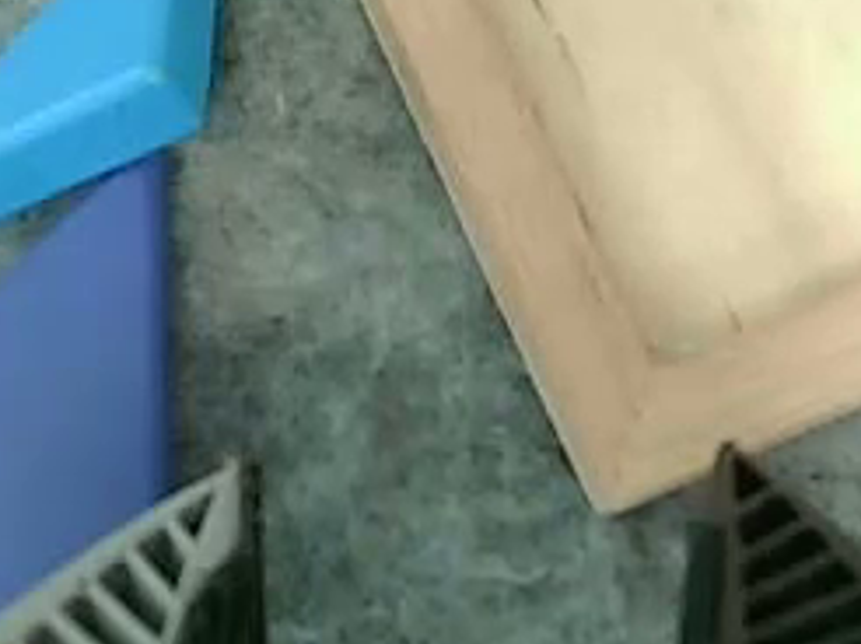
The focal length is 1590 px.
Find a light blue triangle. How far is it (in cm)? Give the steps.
Pixel: (68, 99)
Edge pixels: (21, 32), (157, 153)
Size in the image = √((157 − 21)² + (153 − 32)²) = 182 px
True size ≈ 1.8 cm
Distance = focal length × true size ÷ size in the image = 1590 × 1.8 ÷ 182 = 15.7 cm
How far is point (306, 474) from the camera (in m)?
0.157
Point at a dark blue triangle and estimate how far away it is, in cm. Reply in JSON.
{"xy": [15, 421], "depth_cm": 14.6}
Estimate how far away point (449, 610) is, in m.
0.156
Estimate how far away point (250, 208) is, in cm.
16.1
